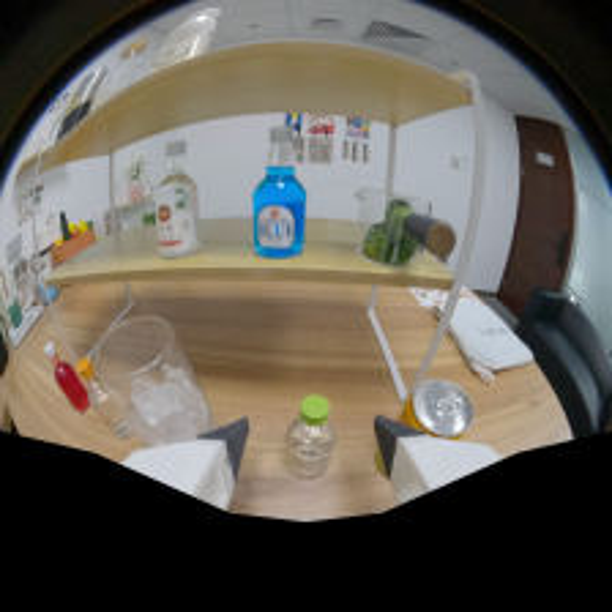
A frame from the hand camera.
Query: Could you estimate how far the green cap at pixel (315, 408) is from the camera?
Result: 13.5 centimetres.
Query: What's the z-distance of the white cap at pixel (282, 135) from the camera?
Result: 13.5 centimetres.
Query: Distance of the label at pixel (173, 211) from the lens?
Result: 15.0 centimetres.
